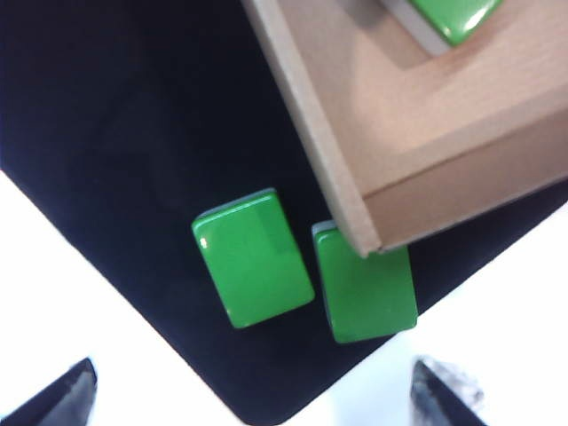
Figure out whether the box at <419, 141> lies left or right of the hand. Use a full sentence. Relative to my fingers, the box at <419, 141> is on my right.
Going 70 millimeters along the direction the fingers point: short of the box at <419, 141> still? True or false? true
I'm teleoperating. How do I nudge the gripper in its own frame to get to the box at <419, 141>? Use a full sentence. Move 60 millimeters to the right, 25 millimeters up and 94 millimeters forward.
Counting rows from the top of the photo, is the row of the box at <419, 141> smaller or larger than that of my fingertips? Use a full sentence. The row number is smaller for the box at <419, 141>.
